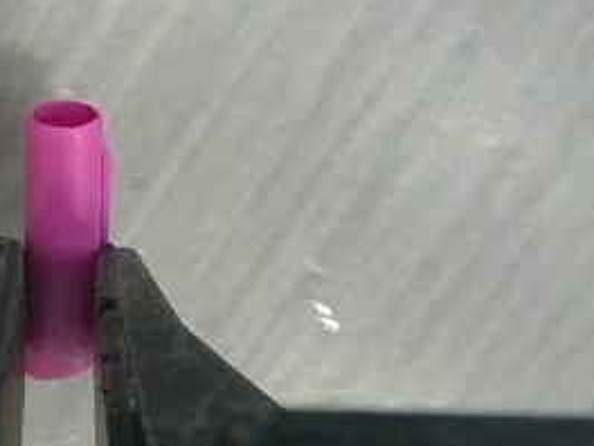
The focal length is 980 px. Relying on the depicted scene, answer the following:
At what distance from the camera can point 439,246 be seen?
0.649ft

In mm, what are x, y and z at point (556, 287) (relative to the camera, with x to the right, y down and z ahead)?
(51, 12, 216)

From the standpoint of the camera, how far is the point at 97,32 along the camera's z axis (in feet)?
0.487

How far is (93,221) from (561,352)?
12.4cm

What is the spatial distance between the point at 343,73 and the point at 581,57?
47 millimetres

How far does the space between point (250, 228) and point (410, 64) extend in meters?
0.040

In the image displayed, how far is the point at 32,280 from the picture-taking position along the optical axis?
136 millimetres

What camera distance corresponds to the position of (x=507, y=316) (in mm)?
214

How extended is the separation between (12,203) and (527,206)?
0.331 feet

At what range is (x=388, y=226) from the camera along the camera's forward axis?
19.1 centimetres

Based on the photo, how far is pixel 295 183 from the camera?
177mm

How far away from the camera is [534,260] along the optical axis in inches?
8.25

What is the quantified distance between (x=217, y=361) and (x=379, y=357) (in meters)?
0.111

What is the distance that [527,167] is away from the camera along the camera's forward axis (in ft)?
0.649

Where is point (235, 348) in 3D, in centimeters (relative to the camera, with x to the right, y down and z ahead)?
(-1.2, 2.3, 18.9)

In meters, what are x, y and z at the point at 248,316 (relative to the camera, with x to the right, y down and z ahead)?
(-0.010, 0.017, 0.187)

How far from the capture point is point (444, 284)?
20.3 cm

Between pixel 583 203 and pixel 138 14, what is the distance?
0.335 feet
